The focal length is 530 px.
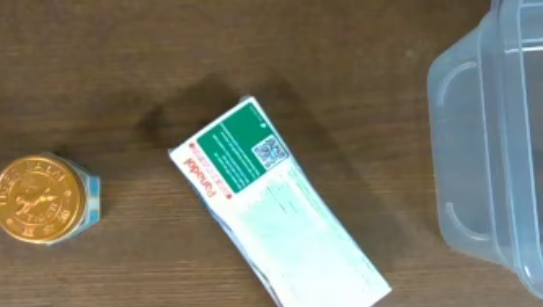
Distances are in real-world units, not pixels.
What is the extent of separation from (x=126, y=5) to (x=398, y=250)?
203mm

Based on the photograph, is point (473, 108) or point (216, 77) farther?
point (216, 77)

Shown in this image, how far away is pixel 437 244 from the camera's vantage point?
301mm

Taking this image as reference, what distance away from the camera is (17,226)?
22.7cm

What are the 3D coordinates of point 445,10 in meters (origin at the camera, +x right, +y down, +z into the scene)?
(0.100, -0.081, 0.315)

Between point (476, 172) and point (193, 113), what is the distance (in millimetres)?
148

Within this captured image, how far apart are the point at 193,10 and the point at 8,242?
161 mm

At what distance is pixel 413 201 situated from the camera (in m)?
0.302

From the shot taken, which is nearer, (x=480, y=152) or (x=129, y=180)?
(x=480, y=152)

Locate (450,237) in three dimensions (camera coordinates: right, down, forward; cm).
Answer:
(9.9, 4.7, 29.4)

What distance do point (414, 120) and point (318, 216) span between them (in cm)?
8.8

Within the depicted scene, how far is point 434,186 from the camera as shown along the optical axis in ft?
0.999

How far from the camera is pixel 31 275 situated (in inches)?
10.80

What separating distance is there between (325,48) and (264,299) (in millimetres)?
144

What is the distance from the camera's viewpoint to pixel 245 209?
26.0cm

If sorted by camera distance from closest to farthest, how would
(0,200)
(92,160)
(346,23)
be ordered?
(0,200)
(92,160)
(346,23)

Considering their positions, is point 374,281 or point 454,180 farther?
point 454,180

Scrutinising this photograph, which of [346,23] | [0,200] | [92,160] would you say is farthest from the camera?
[346,23]

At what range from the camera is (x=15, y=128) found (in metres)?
0.281

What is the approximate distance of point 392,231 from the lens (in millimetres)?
299

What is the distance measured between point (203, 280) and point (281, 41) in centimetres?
13.9

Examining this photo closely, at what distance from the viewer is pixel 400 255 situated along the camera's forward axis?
11.74 inches

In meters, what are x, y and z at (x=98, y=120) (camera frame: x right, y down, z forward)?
(-0.094, -0.018, 0.286)
